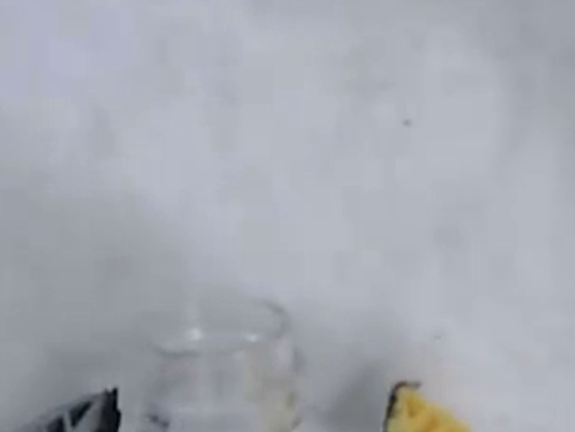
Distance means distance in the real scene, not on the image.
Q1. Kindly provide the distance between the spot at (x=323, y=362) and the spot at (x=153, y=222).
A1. Estimated: 0.036 metres.

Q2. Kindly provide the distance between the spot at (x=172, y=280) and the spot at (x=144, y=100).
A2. Estimated: 0.028 metres.

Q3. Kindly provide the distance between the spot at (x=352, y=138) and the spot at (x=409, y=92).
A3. Estimated: 0.011 metres.

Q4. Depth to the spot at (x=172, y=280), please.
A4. 0.136 metres from the camera.

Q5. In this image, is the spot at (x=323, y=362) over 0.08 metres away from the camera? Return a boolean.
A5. true

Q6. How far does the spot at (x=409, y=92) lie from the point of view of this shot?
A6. It's roughly 0.132 metres from the lens.

